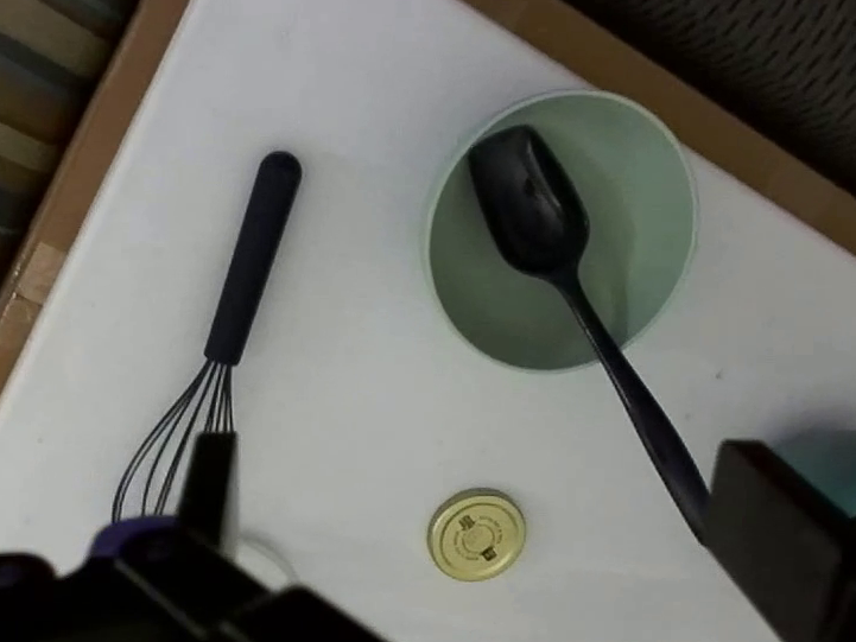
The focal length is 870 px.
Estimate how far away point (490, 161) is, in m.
0.49
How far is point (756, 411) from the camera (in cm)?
60.0
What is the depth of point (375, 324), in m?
0.53
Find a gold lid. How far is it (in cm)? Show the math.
Location: (475, 540)
Edge pixels: (441, 569), (509, 501)
Size in the image = √((509 - 441)² + (569 - 501)²) = 96 px
True size ≈ 6.4 cm
Distance = focal length · true size / size in the image = 870 · 6.4 / 96 = 58.0 cm
